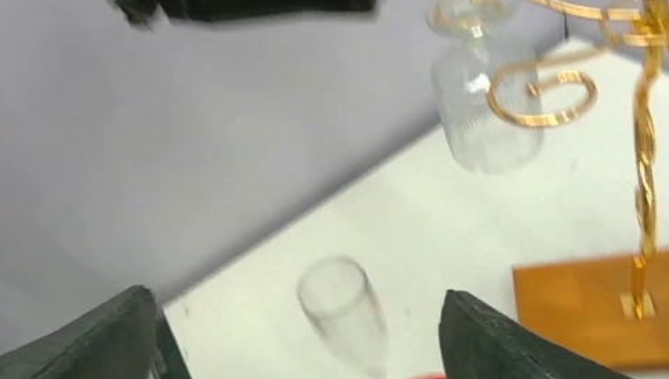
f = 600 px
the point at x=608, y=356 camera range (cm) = 53
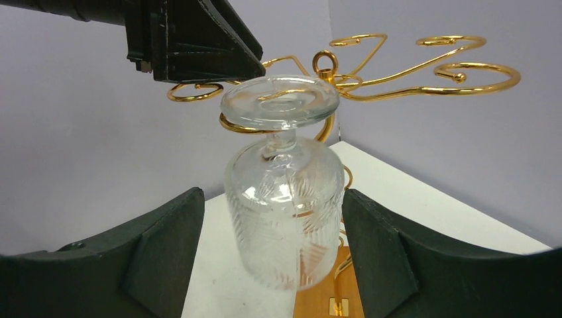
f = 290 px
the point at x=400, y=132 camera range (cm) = 62
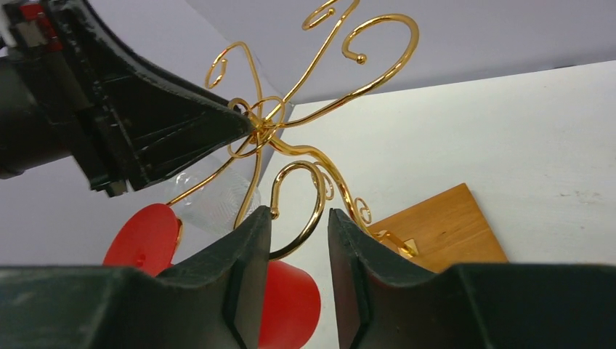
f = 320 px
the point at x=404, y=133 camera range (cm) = 57
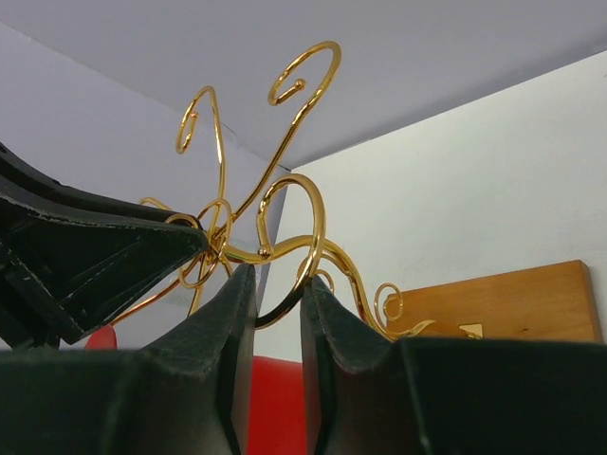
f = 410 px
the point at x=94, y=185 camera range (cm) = 62
